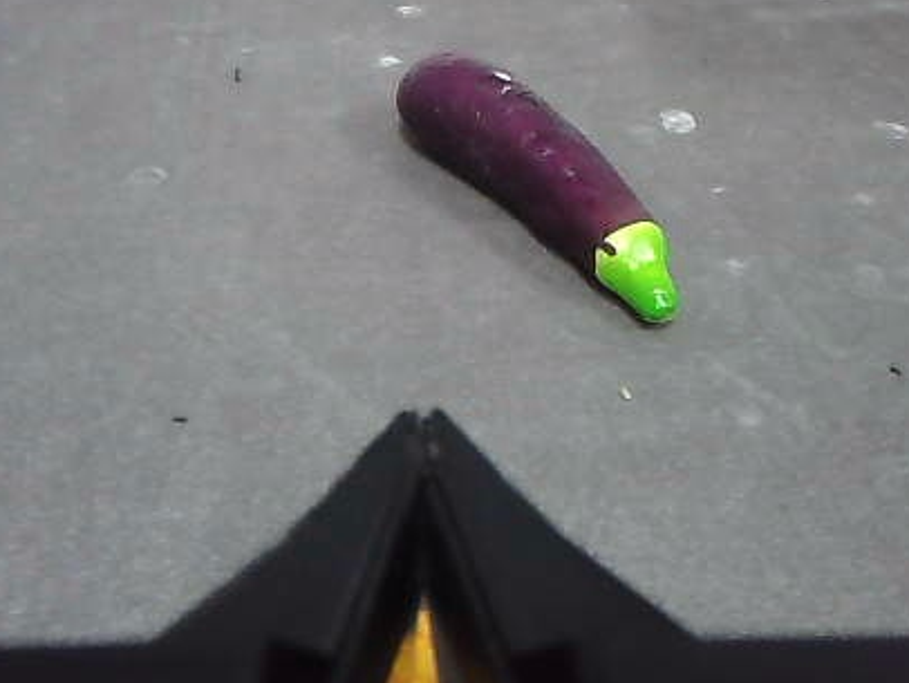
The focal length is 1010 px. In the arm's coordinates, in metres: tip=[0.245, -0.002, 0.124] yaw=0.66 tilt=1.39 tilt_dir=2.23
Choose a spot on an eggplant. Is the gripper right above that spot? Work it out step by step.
Eggplant: pixel (471, 113)
Where the gripper would land: below the picture
Error right in the picture ≈ 0.020 m
Error up in the picture ≈ 0.272 m
Picture right, in the arm's axes = (cos(yaw), sin(yaw)) = (cos(0.66), sin(0.66)) = (0.790, 0.613)
Picture up, in the arm's axes = (-sin(yaw), cos(yaw)) = (-0.613, 0.790)
Move = error right × picture right + error up × picture up = 0.020 × (0.790, 0.613) + 0.272 × (-0.613, 0.790) = (-0.151, 0.227) m
Target = tip + move = (0.245, -0.002) + (-0.151, 0.227) = (0.094, 0.225) m
Distance to move = √((-0.151)² + 0.227²) = 0.273 m
Lined up (within 0.02 m)? 0.273 ≥ 0.02, so no
